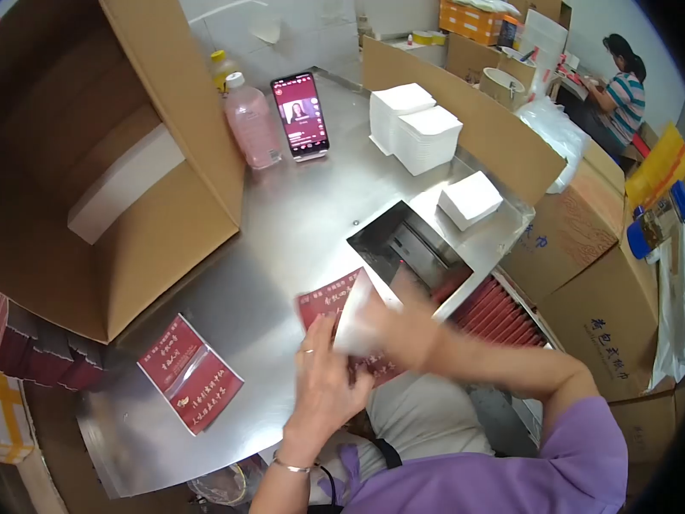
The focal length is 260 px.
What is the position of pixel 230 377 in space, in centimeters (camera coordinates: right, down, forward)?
(-15.3, 17.1, 31.9)

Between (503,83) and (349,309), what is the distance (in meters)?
0.540

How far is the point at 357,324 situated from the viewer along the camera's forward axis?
0.278 meters

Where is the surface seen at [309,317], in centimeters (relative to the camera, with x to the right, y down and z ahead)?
(-4.6, 8.4, 36.1)

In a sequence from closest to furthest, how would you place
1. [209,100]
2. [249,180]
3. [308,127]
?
[209,100], [308,127], [249,180]

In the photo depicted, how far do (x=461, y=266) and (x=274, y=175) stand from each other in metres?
0.404

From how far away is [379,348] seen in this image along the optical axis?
0.881 ft

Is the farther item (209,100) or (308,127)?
(308,127)

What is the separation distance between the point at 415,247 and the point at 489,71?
443 mm

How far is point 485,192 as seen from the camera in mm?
392

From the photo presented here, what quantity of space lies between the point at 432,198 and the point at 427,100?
184 millimetres

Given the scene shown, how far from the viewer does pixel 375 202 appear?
444 millimetres

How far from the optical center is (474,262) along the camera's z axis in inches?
15.39

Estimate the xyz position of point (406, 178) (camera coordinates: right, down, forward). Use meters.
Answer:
(0.122, -0.145, 0.466)

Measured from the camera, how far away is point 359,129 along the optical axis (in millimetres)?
528

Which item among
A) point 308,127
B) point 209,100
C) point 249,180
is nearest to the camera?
point 209,100

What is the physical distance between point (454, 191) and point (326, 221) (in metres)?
0.220

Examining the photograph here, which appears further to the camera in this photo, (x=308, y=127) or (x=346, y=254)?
(x=308, y=127)

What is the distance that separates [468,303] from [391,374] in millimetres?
208

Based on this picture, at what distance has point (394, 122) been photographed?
41.0cm

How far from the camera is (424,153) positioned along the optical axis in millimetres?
416

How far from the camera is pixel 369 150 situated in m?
0.501
